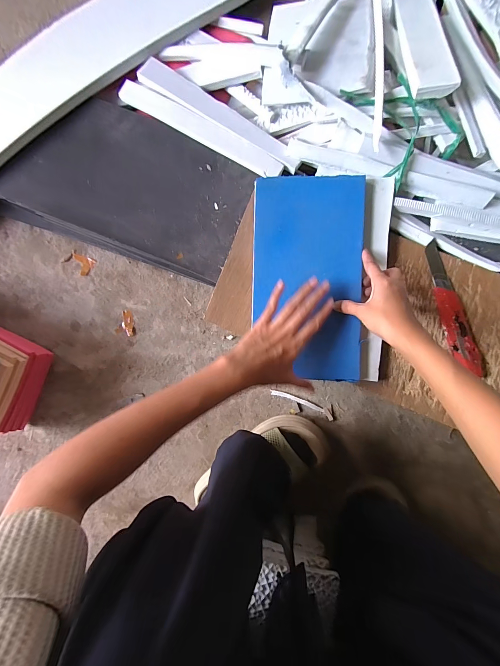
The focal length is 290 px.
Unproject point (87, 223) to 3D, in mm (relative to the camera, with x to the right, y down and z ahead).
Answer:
(-264, -178, 479)

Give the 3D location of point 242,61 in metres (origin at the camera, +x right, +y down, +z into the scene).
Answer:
(-0.012, -0.417, 0.451)

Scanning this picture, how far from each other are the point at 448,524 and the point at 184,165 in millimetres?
722

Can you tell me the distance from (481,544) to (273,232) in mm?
577

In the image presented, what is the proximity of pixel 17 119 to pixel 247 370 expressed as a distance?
607 millimetres

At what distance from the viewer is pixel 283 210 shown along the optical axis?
41.9cm

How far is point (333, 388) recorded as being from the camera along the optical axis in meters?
0.51

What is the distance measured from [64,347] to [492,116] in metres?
0.73

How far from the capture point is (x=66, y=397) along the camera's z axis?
54.2 cm

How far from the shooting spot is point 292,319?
379 mm

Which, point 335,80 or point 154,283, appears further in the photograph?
point 154,283

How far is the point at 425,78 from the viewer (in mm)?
351

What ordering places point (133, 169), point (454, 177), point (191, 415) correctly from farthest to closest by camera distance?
1. point (133, 169)
2. point (454, 177)
3. point (191, 415)

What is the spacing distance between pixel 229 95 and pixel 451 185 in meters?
0.37

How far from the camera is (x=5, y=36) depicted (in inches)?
21.71

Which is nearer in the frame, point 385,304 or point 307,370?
point 385,304

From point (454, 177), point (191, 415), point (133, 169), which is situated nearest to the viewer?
point (191, 415)

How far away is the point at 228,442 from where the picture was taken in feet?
1.45

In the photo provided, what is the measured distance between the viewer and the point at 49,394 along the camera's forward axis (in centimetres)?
54.0

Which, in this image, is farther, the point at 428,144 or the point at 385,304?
the point at 428,144

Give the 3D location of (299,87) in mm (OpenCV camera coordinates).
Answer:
(67, -330, 395)

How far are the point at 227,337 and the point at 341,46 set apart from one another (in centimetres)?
45.7

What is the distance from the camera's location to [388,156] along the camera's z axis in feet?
1.31
